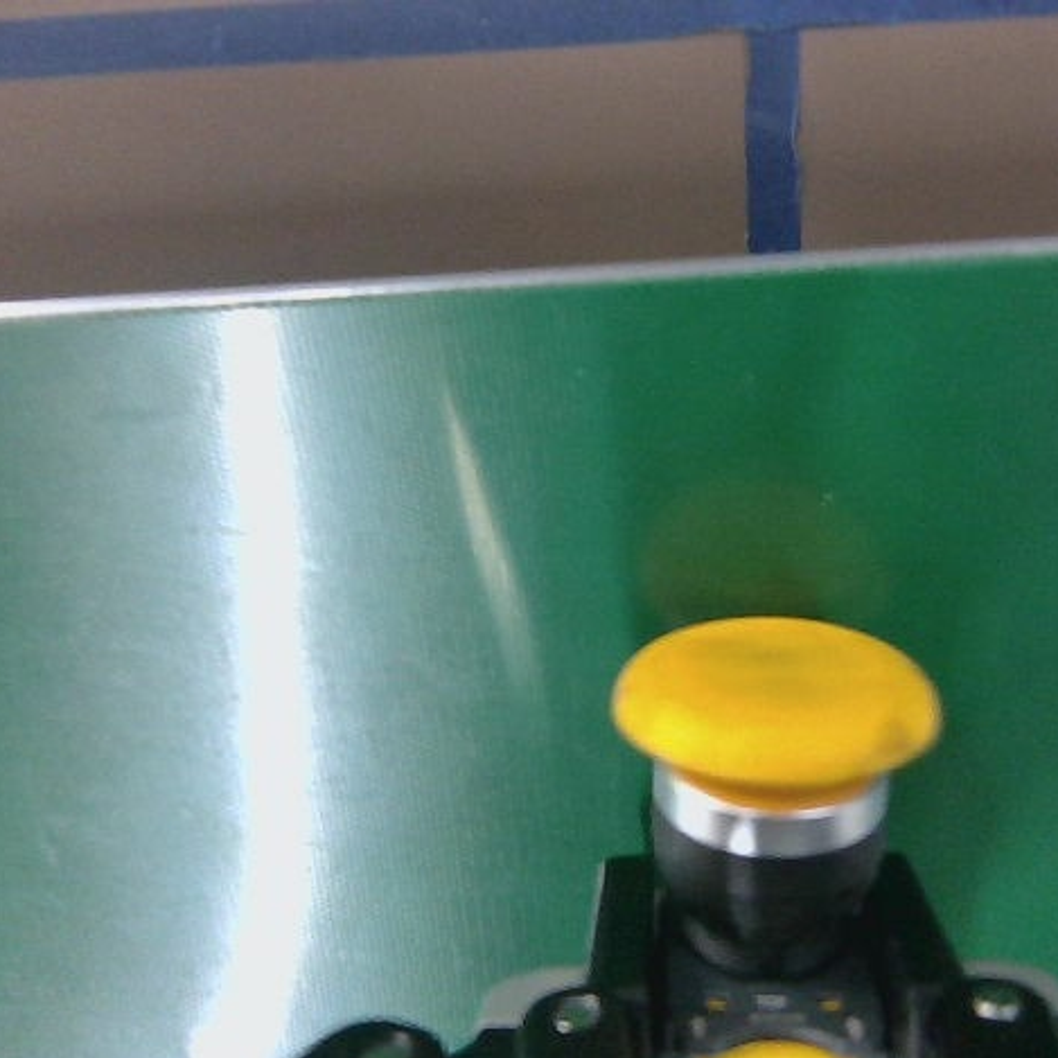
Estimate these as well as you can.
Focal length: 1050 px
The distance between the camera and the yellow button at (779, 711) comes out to 12.2 cm.
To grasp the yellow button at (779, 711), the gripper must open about 4.0 cm.
